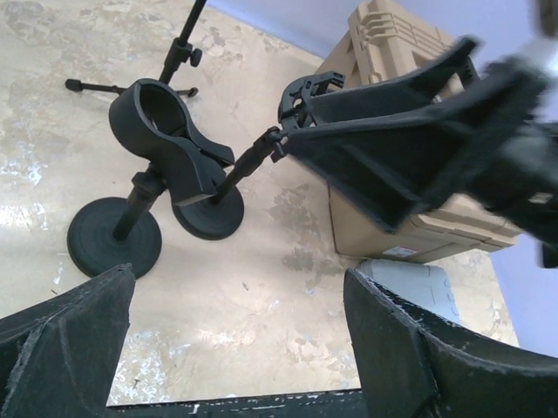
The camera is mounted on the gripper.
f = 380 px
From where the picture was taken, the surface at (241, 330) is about 49.2 centimetres away.
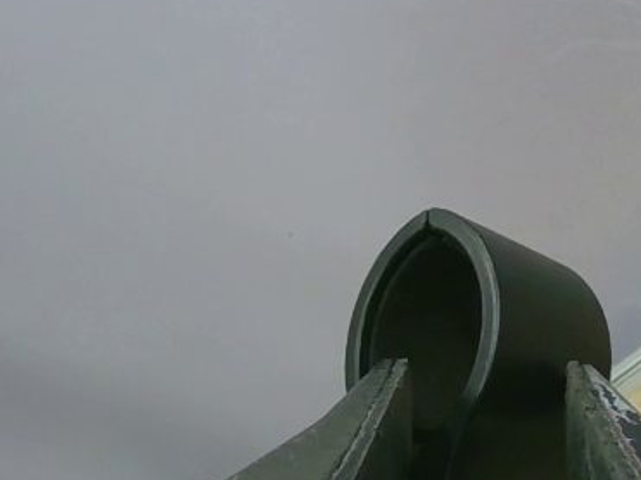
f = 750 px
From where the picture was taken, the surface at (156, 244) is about 49.8 centimetres away.
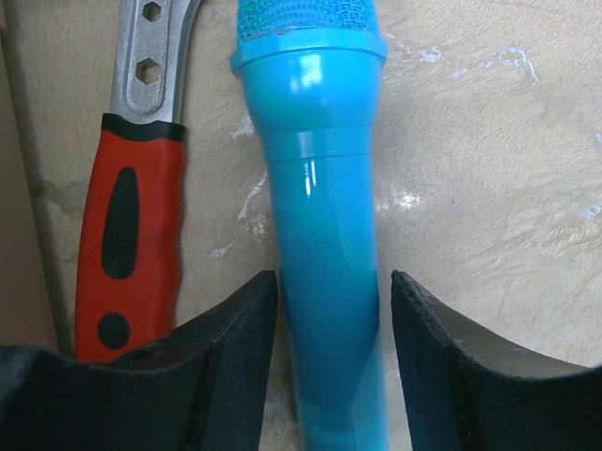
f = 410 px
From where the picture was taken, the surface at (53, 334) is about 16.6 centimetres away.
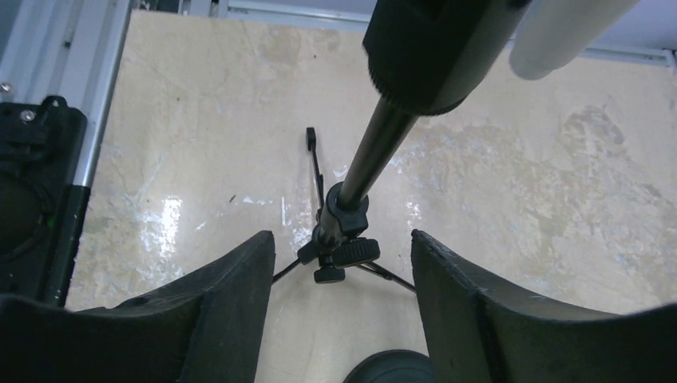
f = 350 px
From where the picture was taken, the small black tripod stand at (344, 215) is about 14.8 centimetres away.
